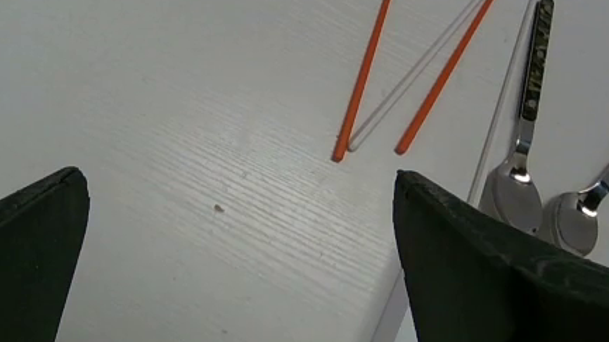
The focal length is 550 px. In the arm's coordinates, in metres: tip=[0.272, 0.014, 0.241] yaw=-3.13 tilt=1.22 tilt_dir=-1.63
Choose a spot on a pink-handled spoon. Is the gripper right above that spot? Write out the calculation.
Pink-handled spoon: at (573, 211)
Spot straight below the gripper: (186, 256)
Gap right in the picture ≈ 0.275 m
Gap up in the picture ≈ 0.034 m
Picture right, in the arm's axes = (cos(yaw), sin(yaw)) = (cos(-3.13), sin(-3.13)) = (-1.000, -0.012)
Picture up, in the arm's axes = (-sin(yaw), cos(yaw)) = (0.012, -1.000)
Move = gap right × picture right + gap up × picture up = 0.275 × (-1.000, -0.012) + 0.034 × (0.012, -1.000) = (-0.275, -0.037) m
Target = tip + move = (0.272, 0.014) + (-0.275, -0.037) = (-0.003, -0.023) m
Distance to move = √((-0.275)² + (-0.037)²) = 0.277 m
Lined up (within 0.02 m)? 0.277 ≥ 0.02, so no
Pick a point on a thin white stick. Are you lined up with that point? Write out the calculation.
Thin white stick: at (529, 9)
Spot straight below the gripper: (186, 256)
Gap right in the picture ≈ 0.276 m
Gap up in the picture ≈ 0.207 m
Picture right, in the arm's axes = (cos(yaw), sin(yaw)) = (cos(-3.13), sin(-3.13)) = (-1.000, -0.012)
Picture up, in the arm's axes = (-sin(yaw), cos(yaw)) = (0.012, -1.000)
Move = gap right × picture right + gap up × picture up = 0.276 × (-1.000, -0.012) + 0.207 × (0.012, -1.000) = (-0.274, -0.210) m
Target = tip + move = (0.272, 0.014) + (-0.274, -0.210) = (-0.002, -0.196) m
Distance to move = √((-0.274)² + (-0.210)²) = 0.345 m
Lined up (within 0.02 m)? 0.345 ≥ 0.02, so no
